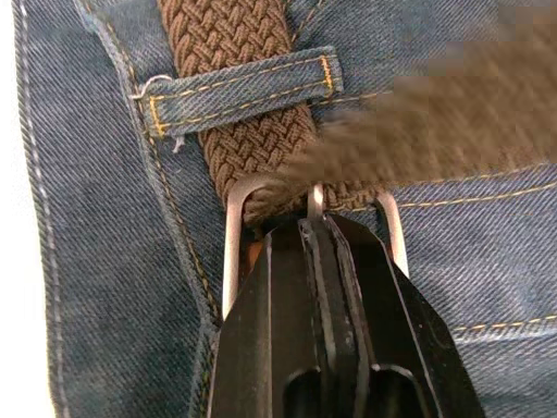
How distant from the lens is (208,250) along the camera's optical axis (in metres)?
0.097

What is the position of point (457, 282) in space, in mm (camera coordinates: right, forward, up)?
(41, 97, -17)

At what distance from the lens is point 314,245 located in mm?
74

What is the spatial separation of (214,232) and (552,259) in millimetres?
79

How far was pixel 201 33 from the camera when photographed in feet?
0.315

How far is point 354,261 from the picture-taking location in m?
0.070

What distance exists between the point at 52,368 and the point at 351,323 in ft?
0.216

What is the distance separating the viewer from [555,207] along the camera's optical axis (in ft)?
0.334

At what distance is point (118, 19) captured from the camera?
10.6 cm

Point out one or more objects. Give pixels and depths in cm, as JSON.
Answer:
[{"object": "silver buckle", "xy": [231, 243], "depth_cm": 8.9}, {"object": "braided belt", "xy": [226, 14], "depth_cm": 9.7}]

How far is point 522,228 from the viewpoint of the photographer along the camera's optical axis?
101mm

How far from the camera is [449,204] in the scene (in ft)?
0.339

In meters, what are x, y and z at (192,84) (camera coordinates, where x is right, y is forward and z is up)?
(-0.020, 0.097, 0.028)

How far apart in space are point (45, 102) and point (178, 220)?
4.5cm

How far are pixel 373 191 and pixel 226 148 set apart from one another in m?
0.035
